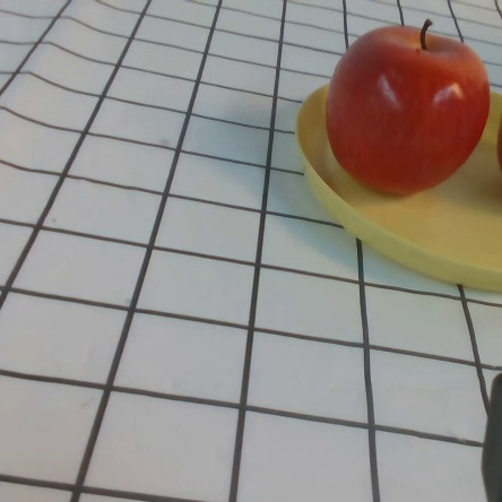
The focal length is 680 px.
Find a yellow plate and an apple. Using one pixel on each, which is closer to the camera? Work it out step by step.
Yellow plate: at (466, 231), depth ~ 35.2 cm
Apple: at (408, 95), depth ~ 30.7 cm
Depths: 30.7 < 35.2
Closer: apple
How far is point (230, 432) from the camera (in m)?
0.240
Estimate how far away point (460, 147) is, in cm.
32.7
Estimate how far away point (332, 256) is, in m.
0.321
